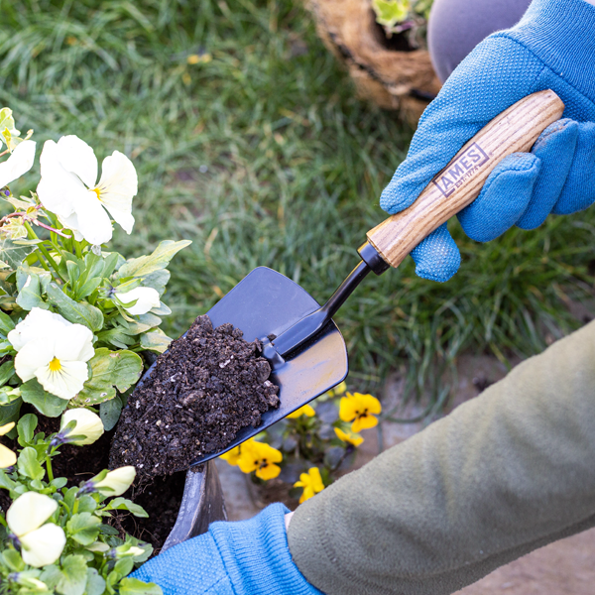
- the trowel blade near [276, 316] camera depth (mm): 470
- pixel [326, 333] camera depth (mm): 464
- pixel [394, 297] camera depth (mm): 659
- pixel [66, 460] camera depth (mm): 423
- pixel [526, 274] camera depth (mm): 654
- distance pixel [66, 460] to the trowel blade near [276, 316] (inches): 5.2
